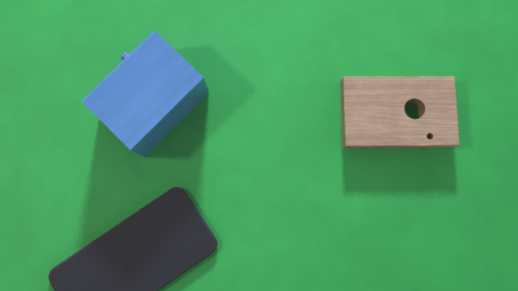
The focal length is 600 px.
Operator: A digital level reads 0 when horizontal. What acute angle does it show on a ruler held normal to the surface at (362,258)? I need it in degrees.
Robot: 90°.
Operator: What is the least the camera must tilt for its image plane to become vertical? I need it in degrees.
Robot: 83°.
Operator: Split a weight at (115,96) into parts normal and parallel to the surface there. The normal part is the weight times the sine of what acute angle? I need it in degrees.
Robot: 90°.
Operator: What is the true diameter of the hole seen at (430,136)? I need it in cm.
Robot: 0.6 cm.
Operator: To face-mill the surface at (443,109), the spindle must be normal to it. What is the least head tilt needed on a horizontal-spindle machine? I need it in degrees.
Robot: 90°.
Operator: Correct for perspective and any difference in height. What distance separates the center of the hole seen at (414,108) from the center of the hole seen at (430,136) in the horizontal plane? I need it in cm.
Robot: 2.9 cm.
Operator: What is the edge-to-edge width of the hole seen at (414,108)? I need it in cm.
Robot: 2.0 cm.
